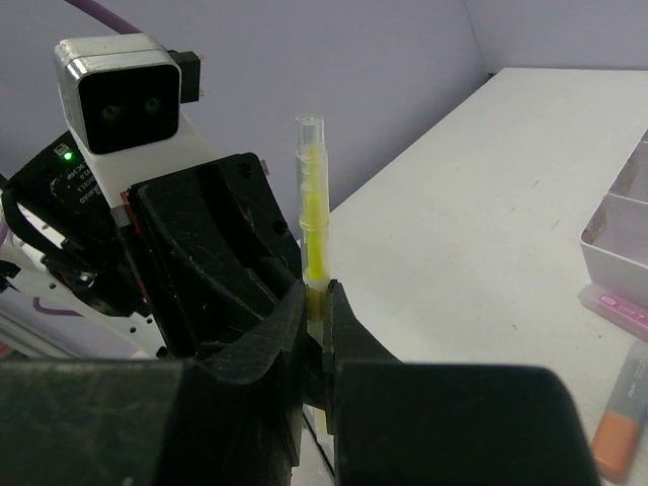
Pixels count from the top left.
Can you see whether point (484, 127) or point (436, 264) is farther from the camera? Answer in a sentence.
Of point (484, 127) and point (436, 264), the camera is farther from point (484, 127).
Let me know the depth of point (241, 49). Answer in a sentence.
Point (241, 49) is at a depth of 64.9 cm.
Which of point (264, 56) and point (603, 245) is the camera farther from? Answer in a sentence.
Given point (264, 56) and point (603, 245), the farther one from the lens is point (264, 56).
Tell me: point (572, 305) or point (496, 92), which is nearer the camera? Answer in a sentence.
Of point (572, 305) and point (496, 92), nearest the camera position is point (572, 305).
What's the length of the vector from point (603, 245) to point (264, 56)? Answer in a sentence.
The Euclidean distance from point (603, 245) to point (264, 56) measures 57.1 cm.
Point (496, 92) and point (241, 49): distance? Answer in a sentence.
The straight-line distance between point (496, 92) and point (241, 49) is 48.8 cm.
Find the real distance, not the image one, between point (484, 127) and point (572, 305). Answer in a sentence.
Between point (484, 127) and point (572, 305), the distance is 41.1 cm.
